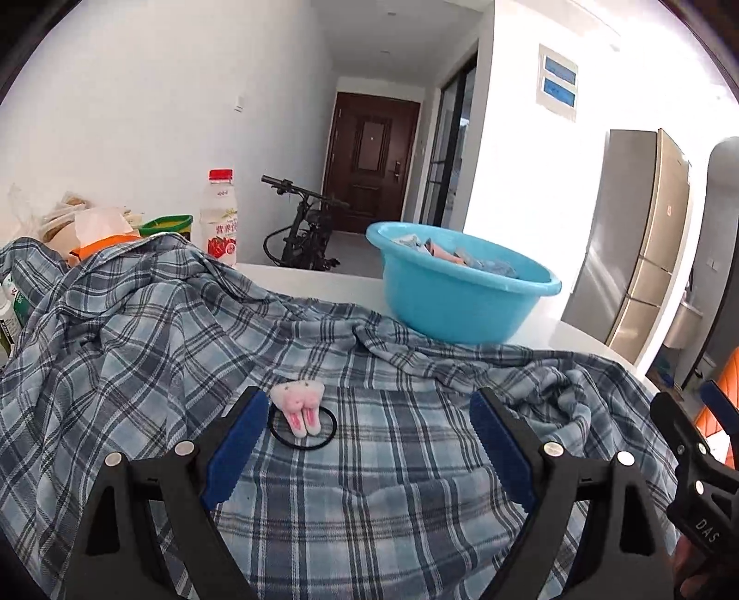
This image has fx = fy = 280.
The point at x=208, y=305 lies at roughly 12.0 inches from the camera.
As for the point at x=208, y=447 and the point at x=505, y=365, the farther away is the point at x=505, y=365.
From where the picture was taken, the point at x=221, y=341 is about 9.9 inches away.
Relative to the camera, the point at x=423, y=196 sits at a depth of 124.2 inches.
